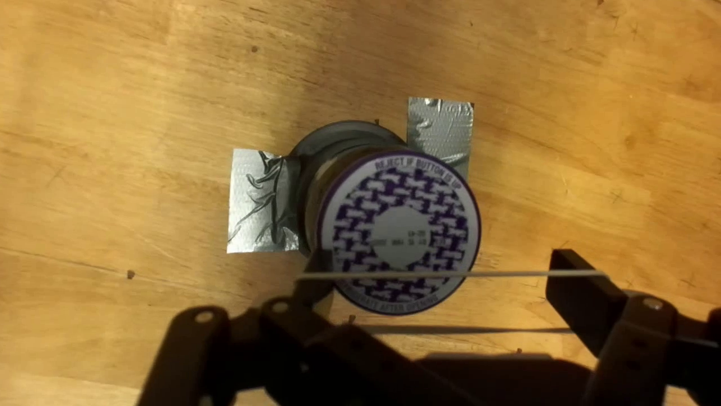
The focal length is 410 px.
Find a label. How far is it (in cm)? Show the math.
Position in the image: (399, 224)
Edge pixels: (372, 156), (429, 306)
Size in pixels = sqrt((429 - 372)^2 + (306 - 156)^2) = 160 px
True size: about 6.4 cm
Distance from the camera = focal length * true size / size in pixels = 410 * 6.4 / 160 = 16.4 cm
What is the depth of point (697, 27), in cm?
31.7
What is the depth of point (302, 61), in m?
0.273
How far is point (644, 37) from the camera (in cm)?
31.1
